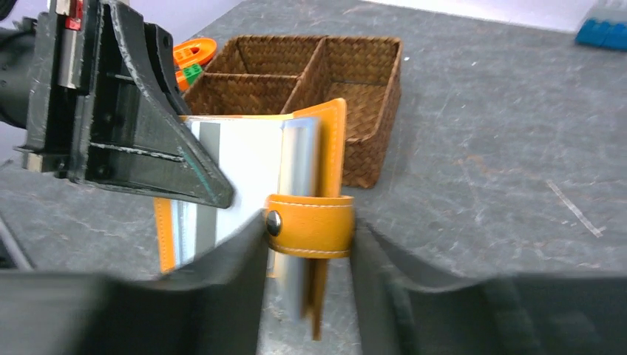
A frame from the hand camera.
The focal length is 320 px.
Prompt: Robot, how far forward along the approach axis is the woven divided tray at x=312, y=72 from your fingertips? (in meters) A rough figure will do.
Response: 0.29m in the pointing direction.

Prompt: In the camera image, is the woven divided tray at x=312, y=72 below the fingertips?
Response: No.

